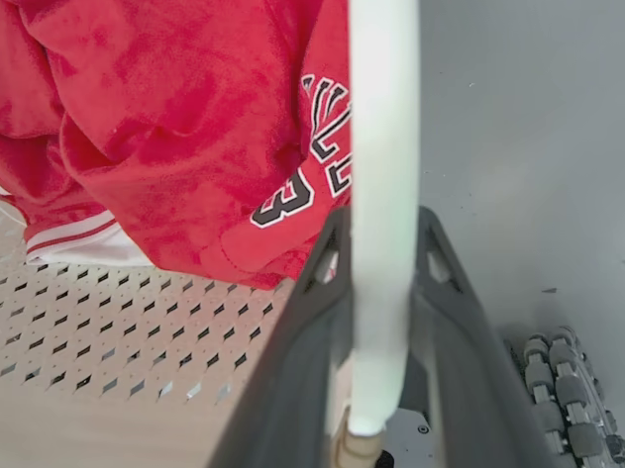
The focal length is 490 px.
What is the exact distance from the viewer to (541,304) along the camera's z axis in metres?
0.453

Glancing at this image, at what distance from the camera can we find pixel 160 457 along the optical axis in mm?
174

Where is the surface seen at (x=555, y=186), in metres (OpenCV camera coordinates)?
(0.218, -0.043, 0.417)

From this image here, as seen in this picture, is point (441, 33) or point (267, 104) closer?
point (267, 104)

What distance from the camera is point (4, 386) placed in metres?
0.209

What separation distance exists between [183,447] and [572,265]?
385mm

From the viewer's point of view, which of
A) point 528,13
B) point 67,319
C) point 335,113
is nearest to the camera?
point 335,113

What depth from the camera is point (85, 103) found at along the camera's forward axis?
20.5 centimetres

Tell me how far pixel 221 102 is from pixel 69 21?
64mm

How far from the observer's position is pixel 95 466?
171 mm

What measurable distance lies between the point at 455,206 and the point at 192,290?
286 millimetres

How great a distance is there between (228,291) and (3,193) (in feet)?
0.444

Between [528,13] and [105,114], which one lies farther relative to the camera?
[528,13]

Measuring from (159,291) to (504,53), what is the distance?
327 millimetres

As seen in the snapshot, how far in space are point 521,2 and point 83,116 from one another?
1.113ft

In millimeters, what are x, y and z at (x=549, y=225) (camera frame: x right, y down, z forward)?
(218, -8, 430)

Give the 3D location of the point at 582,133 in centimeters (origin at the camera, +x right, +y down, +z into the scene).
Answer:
(23.2, -8.7, 39.2)

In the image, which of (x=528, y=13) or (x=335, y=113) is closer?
(x=335, y=113)

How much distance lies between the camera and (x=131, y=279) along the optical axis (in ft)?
0.860

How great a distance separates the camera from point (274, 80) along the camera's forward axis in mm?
201

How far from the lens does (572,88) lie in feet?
1.250

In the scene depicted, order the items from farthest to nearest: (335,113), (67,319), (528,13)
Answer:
(528,13)
(67,319)
(335,113)

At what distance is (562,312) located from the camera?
45.1 centimetres
